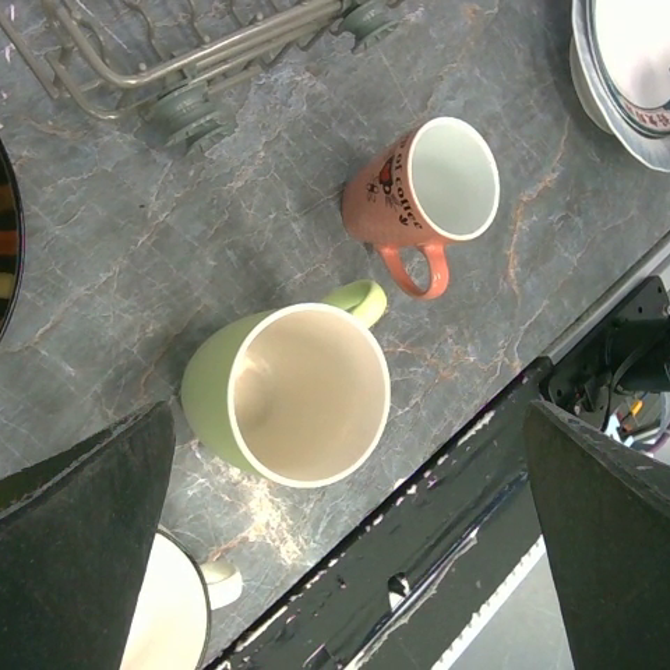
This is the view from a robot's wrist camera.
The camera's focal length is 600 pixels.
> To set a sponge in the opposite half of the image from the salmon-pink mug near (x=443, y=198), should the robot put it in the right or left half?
Left.
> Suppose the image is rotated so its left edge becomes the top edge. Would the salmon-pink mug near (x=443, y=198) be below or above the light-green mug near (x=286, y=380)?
Below.
